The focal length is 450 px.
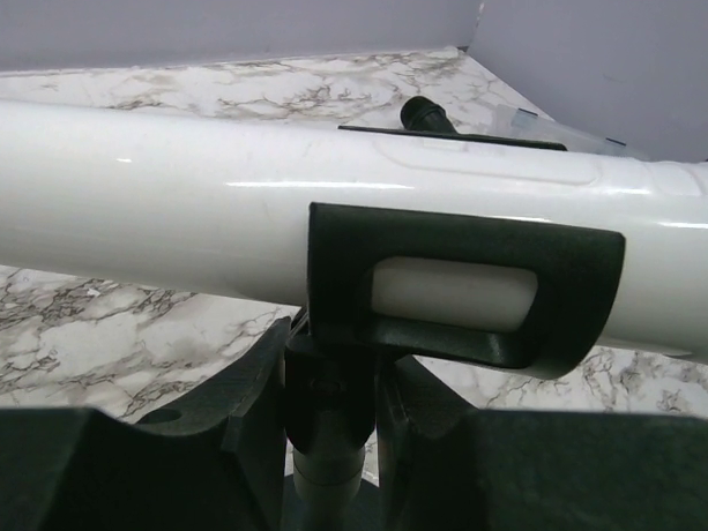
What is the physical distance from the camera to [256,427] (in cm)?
8.0

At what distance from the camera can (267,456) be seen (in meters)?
0.090

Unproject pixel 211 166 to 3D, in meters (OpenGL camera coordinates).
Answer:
(-0.025, 0.018, -0.081)

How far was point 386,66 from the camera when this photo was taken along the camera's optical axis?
0.675 meters

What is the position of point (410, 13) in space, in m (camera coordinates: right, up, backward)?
(0.088, 0.390, -0.703)

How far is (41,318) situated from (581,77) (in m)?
0.730

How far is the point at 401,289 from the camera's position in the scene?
2.97 inches

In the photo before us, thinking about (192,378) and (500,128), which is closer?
(192,378)

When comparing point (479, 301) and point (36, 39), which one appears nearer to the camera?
point (479, 301)

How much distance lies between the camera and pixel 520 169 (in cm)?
7.8

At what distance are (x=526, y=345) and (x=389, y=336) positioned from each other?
2.4 cm

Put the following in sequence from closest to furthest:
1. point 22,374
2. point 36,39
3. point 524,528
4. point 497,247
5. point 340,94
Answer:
point 524,528
point 497,247
point 22,374
point 36,39
point 340,94

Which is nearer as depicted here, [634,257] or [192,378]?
[634,257]

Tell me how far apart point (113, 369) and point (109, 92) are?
335mm

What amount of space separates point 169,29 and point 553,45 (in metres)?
0.549

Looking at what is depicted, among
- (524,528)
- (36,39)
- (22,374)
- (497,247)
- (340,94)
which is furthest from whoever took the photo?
(340,94)

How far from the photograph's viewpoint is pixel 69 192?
8.2 cm

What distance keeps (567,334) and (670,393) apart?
390 mm

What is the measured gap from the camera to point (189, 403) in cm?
8.1

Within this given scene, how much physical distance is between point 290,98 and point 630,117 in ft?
1.536

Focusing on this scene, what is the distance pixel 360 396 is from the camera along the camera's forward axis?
11.0cm

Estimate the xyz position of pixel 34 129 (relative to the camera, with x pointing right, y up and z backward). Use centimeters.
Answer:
(-5.9, 2.5, -8.4)

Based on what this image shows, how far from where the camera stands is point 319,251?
0.072 meters
